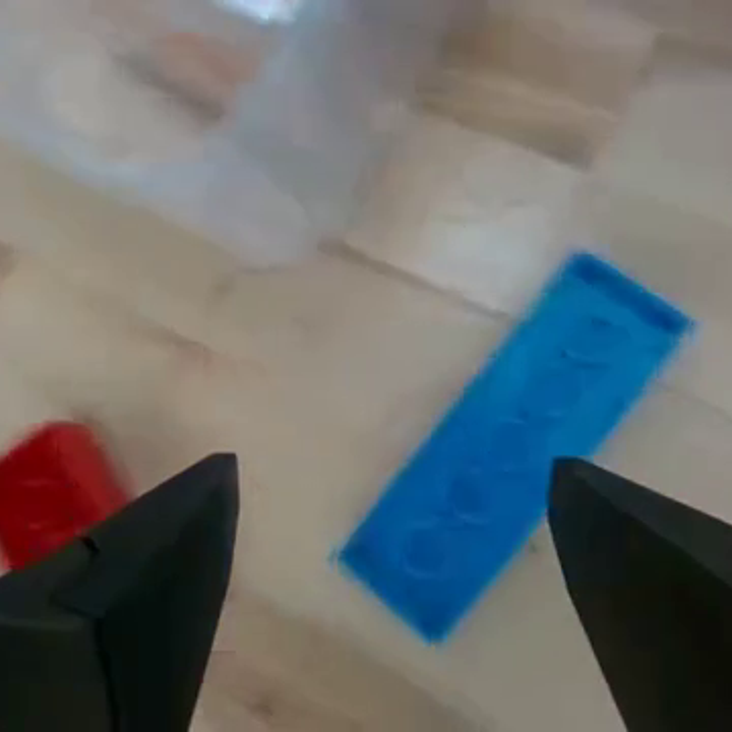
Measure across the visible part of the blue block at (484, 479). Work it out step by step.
Physical size ≈ 9.6 cm
Opposite edges: (386, 603), (639, 284)
Size in the image = √((639 − 386)² + (603 − 284)²) = 407 px
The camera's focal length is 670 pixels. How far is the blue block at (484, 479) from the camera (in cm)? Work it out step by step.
Depth = focal length × physical size ÷ size in the image = 670 × 9.6 ÷ 407 = 15.8 cm
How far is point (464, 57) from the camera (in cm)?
18.4
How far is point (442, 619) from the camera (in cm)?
15.6
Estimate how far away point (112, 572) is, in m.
0.07
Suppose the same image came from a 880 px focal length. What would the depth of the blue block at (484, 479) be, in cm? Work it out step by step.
Depth = focal length × physical size ÷ size in the image = 880 × 9.6 ÷ 407 = 20.8 cm
